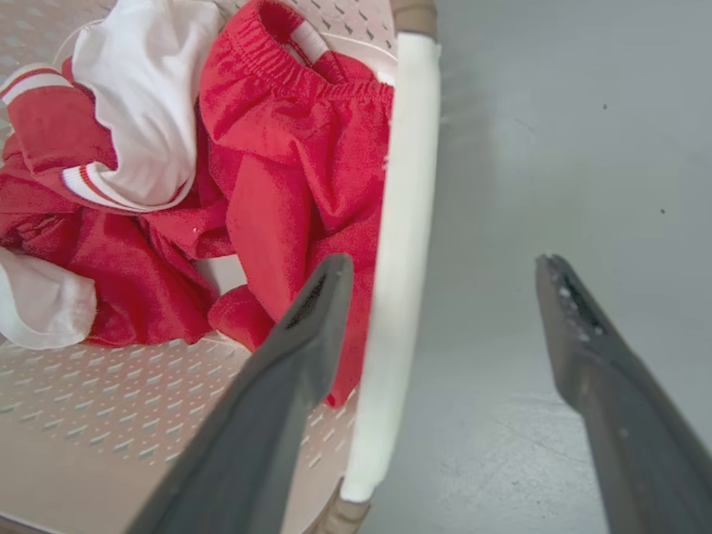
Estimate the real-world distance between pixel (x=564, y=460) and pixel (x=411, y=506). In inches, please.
4.3in

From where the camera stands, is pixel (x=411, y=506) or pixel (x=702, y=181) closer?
pixel (x=702, y=181)

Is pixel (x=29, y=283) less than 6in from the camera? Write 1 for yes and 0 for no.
0

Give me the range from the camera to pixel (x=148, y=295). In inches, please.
10.7in

